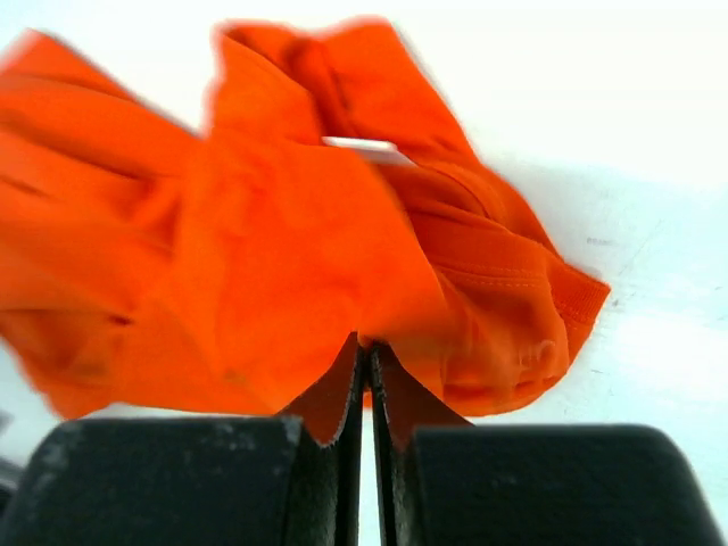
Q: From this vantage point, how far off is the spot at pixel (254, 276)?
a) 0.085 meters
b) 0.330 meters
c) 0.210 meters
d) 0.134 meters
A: c
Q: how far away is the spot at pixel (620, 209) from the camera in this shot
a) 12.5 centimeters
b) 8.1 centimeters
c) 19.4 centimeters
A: c
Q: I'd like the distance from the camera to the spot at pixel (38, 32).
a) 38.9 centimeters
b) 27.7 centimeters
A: b
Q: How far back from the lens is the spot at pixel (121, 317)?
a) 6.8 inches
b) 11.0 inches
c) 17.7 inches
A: b
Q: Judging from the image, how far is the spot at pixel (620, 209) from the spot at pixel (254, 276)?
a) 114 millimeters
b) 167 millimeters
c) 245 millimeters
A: b
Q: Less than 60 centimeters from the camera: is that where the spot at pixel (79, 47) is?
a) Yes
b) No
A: a
